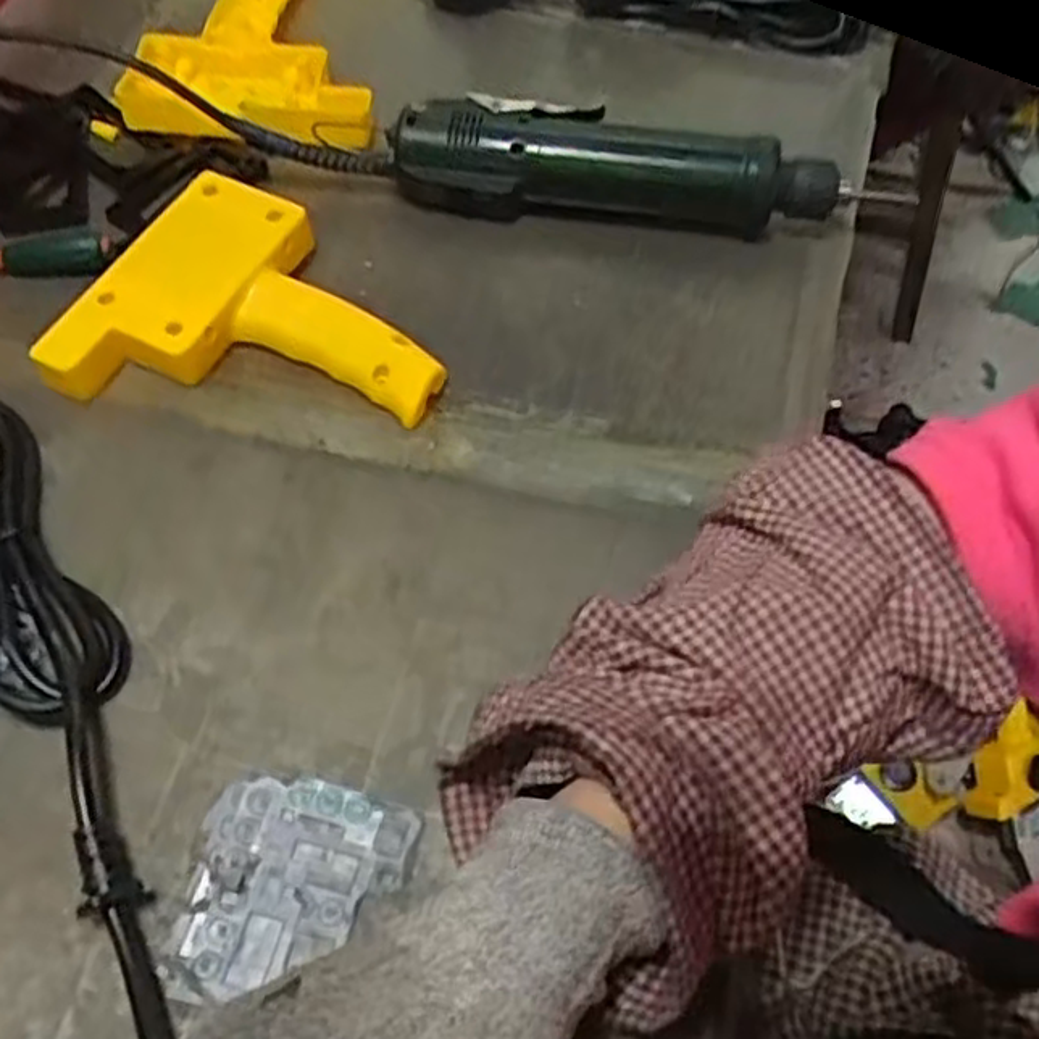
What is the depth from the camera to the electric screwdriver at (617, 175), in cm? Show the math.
Opposite edges: (386, 132), (913, 202)
True size parallel to the image plane ≈ 26.1 cm
Apparent size = sqrt((913 - 386)^2 + (202 - 132)^2) = 532 px
Focal length ≈ 1000 px
Distance from the camera = focal length * true size / apparent size = 1000 * 26.1 / 532 = 49.1 cm
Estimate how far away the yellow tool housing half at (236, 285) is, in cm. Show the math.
Opposite edges: (31, 347), (446, 381)
True size parallel to the image plane ≈ 18.8 cm
Apparent size = sqrt((446 - 31)^2 + (381 - 347)^2) = 416 px
Distance from the camera = focal length * true size / apparent size = 1000 * 18.8 / 416 = 45.2 cm
